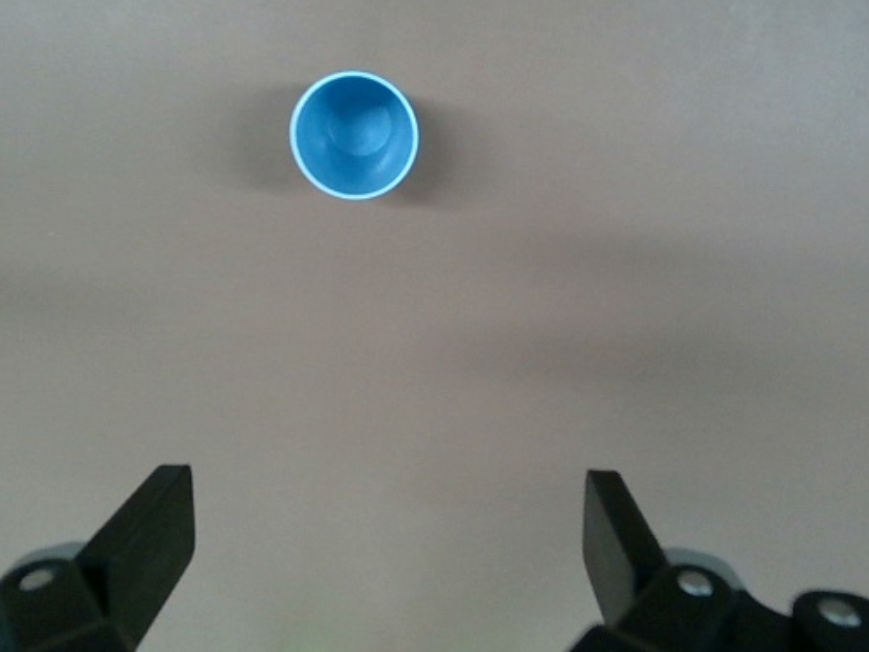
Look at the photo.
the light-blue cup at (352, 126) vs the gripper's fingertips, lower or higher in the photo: higher
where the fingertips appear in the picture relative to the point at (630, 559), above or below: above
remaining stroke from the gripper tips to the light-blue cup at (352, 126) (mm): 363
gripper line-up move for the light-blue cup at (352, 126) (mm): 52 to the left and 106 up
